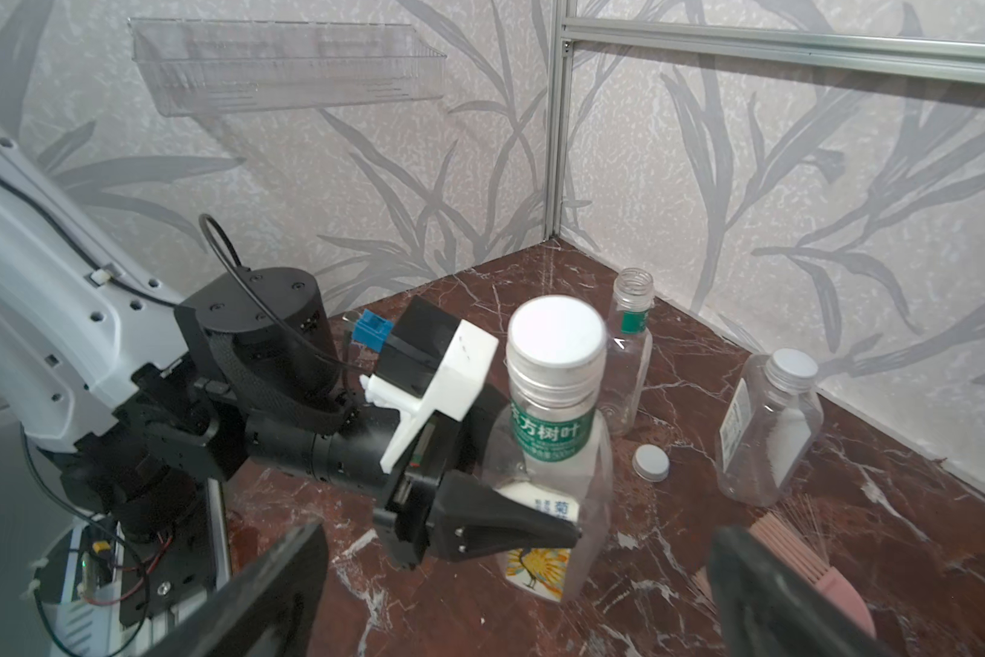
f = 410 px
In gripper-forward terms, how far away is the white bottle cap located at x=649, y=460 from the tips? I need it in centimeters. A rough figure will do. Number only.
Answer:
29
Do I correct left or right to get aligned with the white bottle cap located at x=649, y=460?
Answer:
right
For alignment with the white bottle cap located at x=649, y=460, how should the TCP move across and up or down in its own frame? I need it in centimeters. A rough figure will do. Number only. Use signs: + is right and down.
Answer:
(16, 28)
